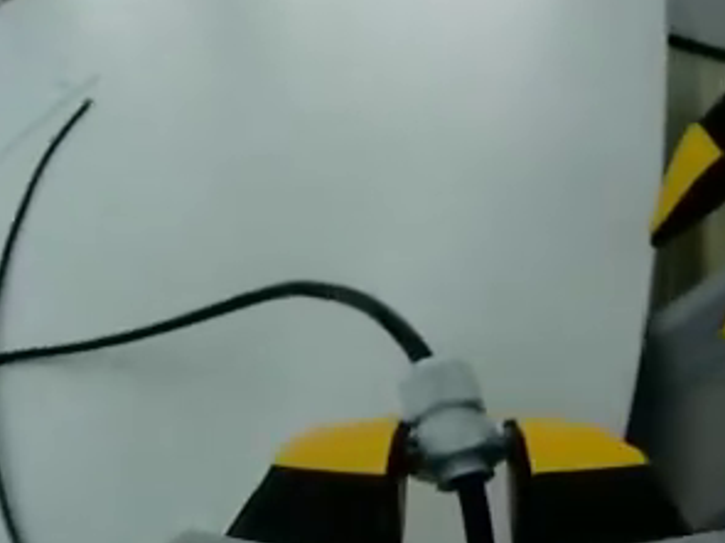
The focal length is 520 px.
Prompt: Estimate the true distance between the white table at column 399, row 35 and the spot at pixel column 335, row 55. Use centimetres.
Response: 7.6

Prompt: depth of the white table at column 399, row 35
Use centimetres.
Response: 50.1

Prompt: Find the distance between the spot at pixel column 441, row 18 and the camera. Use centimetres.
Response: 52.3

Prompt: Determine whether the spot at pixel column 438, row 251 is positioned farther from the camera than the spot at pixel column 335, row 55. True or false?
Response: False

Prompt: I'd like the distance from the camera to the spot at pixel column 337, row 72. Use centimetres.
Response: 45.9

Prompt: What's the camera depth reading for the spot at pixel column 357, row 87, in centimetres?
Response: 43.8

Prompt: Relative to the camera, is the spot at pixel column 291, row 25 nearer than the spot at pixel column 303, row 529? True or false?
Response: False

